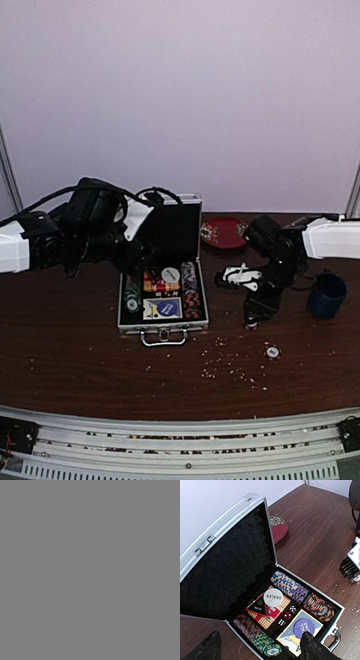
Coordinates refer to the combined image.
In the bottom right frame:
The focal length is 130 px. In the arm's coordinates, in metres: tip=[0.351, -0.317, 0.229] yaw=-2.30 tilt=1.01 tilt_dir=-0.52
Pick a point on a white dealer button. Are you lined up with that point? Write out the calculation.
White dealer button: pixel (273, 597)
Going straight down, the gripper lands at: (286, 641)
Offset right in the image ≈ -0.025 m
Offset up in the image ≈ 0.103 m
Image right, in the arm's axes = (cos(yaw), sin(yaw)) = (cos(-2.30), sin(-2.30)) = (-0.666, -0.746)
Image up, in the arm's axes = (-sin(yaw), cos(yaw)) = (0.746, -0.666)
Move = offset right · image right + offset up · image up = -0.025 · (-0.666, -0.746) + 0.103 · (0.746, -0.666) = (0.093, -0.050) m
Target = tip + move = (0.351, -0.317) + (0.093, -0.050) = (0.444, -0.367) m
Distance to move = √(0.093² + (-0.050)²) = 0.106 m
Lined up (within 0.02 m)? 0.106 ≥ 0.02, so no
